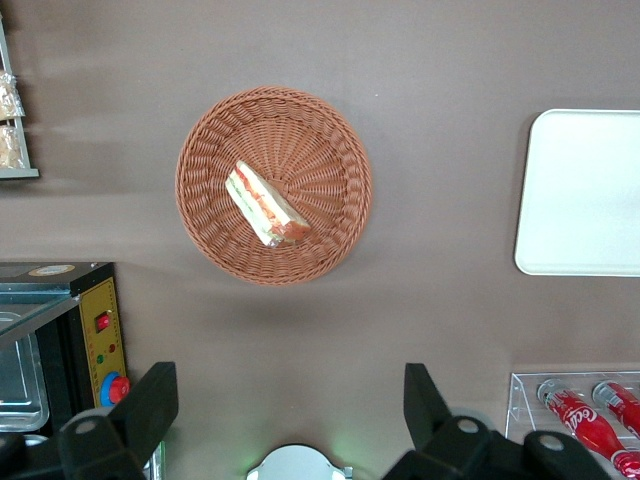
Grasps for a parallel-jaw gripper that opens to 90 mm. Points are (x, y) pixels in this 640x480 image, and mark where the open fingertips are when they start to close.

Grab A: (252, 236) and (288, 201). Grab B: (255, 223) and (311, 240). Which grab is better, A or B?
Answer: A

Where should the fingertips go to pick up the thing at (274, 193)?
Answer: [[243, 232], [278, 183]]

